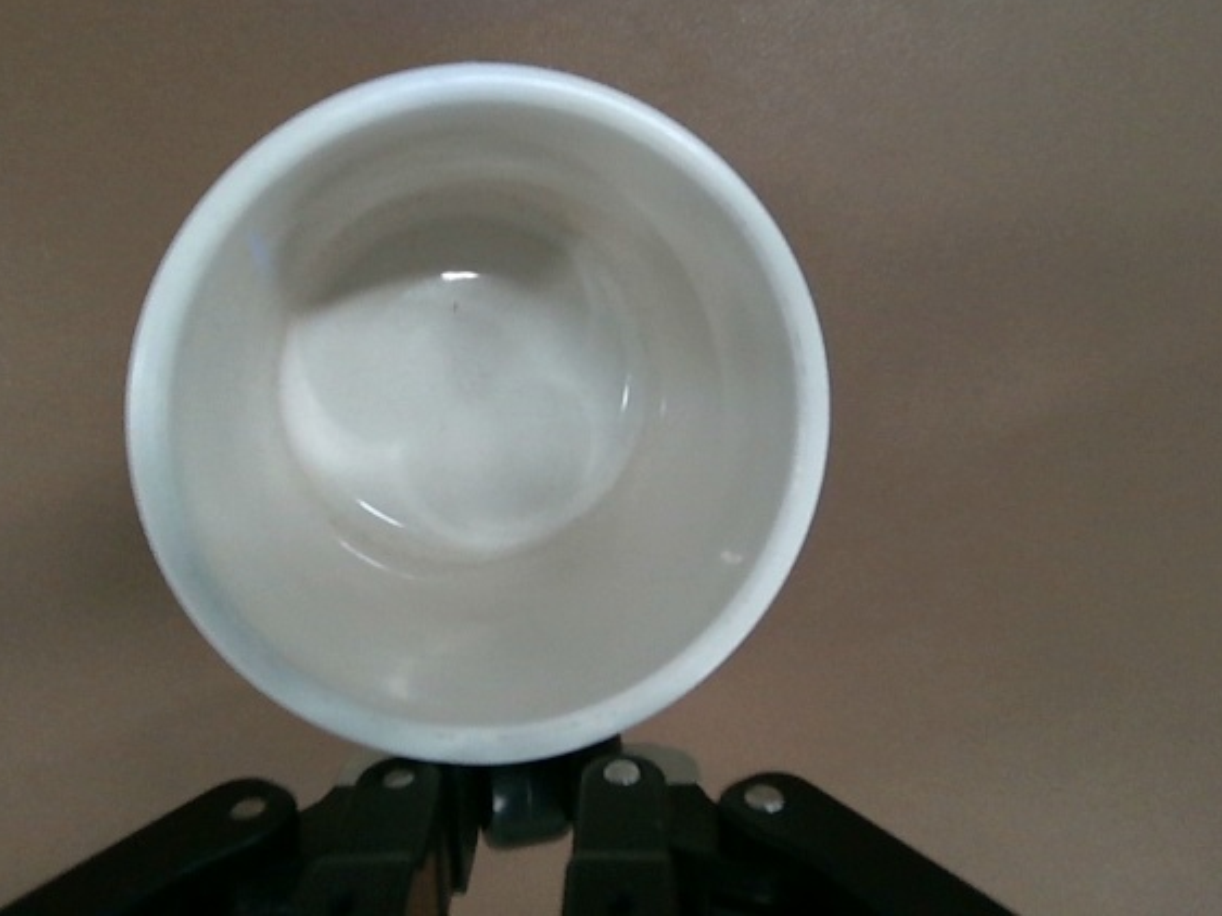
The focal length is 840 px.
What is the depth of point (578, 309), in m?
0.180
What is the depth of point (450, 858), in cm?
12.1
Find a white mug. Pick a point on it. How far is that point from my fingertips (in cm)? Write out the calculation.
Where the fingertips would meet: at (531, 704), depth ≈ 16.4 cm
White mug: at (478, 372), depth ≈ 18.2 cm
Ahead = object depth - fingertip depth = 18.2 - 16.4 = 1.8 cm
Right of the fingertips ≈ -1.3 cm
Down from the fingertips ≈ -6.5 cm
Distance = √(ahead² + right² + down²) = √(1.8² + (-1.3)² + (-6.5)²) = 6.9 cm
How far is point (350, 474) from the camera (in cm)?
18.0
